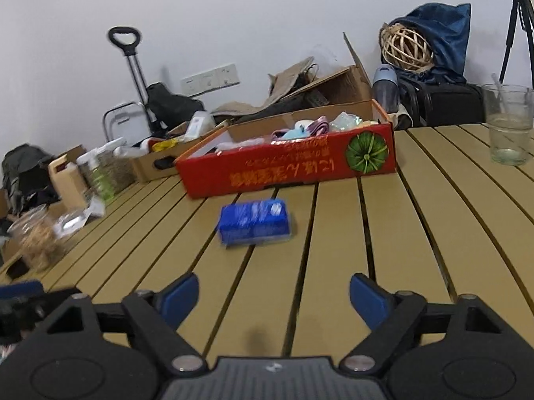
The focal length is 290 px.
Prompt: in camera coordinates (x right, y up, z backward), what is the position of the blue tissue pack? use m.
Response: (-0.022, -0.014, -0.297)

